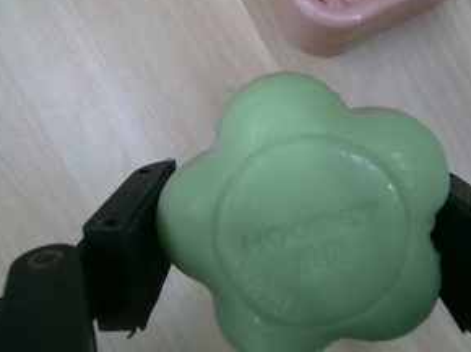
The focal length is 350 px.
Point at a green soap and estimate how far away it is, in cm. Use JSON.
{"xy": [296, 211], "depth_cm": 6.7}
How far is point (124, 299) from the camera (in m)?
0.069
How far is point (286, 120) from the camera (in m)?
0.067
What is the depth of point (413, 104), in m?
0.160
